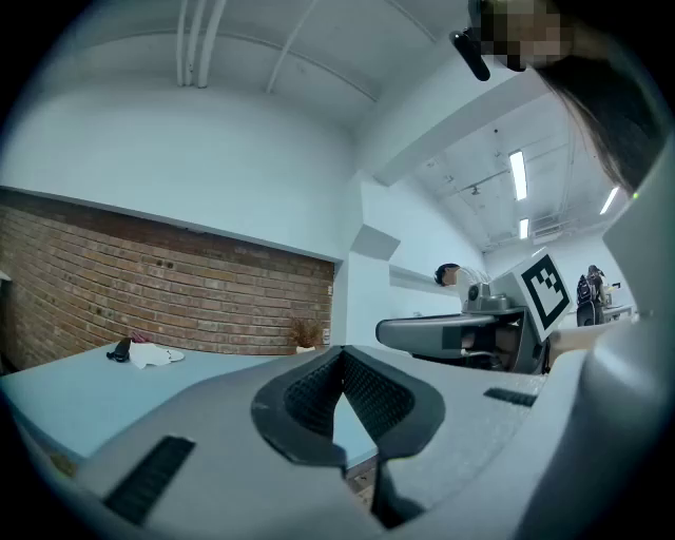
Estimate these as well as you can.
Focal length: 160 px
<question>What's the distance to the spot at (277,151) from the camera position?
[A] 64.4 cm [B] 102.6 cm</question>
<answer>B</answer>
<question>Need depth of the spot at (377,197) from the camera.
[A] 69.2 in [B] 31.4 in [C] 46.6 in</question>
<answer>C</answer>
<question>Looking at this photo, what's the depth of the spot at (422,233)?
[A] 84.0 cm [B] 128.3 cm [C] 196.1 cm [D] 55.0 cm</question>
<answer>C</answer>
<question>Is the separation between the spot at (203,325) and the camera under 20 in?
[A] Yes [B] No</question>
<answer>B</answer>
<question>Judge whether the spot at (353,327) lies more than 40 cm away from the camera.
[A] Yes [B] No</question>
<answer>A</answer>
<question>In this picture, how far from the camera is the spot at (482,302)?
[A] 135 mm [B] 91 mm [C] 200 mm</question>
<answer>A</answer>
